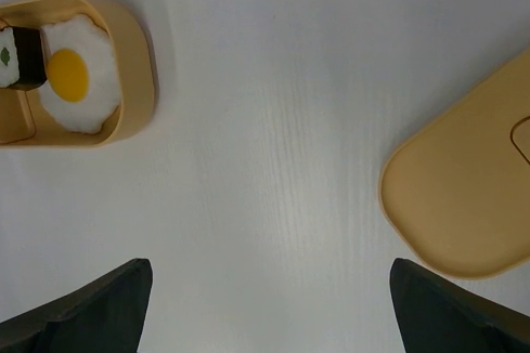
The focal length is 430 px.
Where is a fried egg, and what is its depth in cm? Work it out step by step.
Position in the image: (80, 92)
Edges: (69, 20), (85, 133)
Size in pixels = sqrt((85 - 69)**2 + (133 - 20)**2) = 114 px
Actual size ~ 8.3 cm
Depth = focal length * actual size / size in pixels = 430 * 8.3 / 114 = 31.3 cm
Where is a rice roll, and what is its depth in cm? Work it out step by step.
Position in the image: (15, 46)
Edges: (14, 28), (22, 89)
Size in pixels = sqrt((22 - 14)**2 + (89 - 28)**2) = 62 px
Actual size ~ 4.3 cm
Depth = focal length * actual size / size in pixels = 430 * 4.3 / 62 = 29.8 cm
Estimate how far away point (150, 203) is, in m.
0.354
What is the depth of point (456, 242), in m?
0.268
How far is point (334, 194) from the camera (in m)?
0.292
